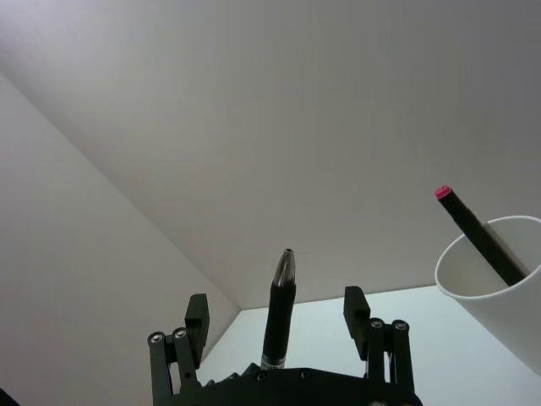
How far does the spot at pixel <484, 172> sit from the pen at <280, 317>? Round it. Tell me briefly.
=> About 0.27 meters.
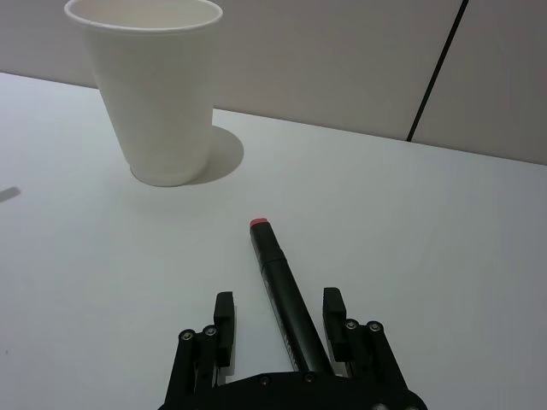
How far does the spot at pixel <119, 367> sit from the pen holder at <158, 95>? Round it. Tell me briefly.
=> About 0.15 meters.
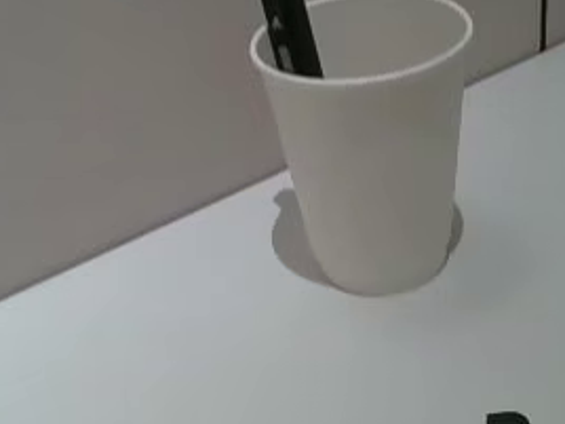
How far does the spot at pixel <342, 395> sit from the spot at pixel <441, 418>? Round it. Tell me briefly.
=> About 0.04 meters.
